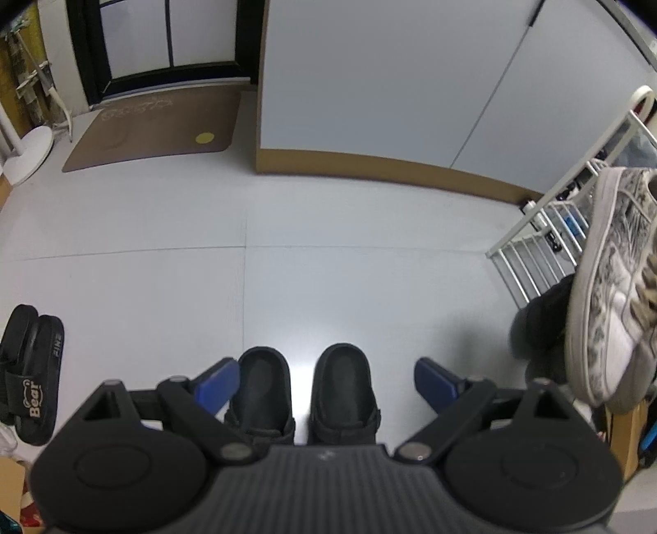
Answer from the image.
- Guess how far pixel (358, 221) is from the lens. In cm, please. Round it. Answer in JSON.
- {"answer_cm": 70}
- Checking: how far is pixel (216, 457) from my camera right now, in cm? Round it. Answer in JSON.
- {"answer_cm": 6}
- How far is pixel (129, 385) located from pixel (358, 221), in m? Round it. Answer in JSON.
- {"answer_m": 0.61}
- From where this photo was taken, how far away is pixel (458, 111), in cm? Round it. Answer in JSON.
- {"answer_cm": 55}
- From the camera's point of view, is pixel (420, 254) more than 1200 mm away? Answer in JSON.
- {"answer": false}
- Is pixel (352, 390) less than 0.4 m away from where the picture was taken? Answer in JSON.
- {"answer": false}
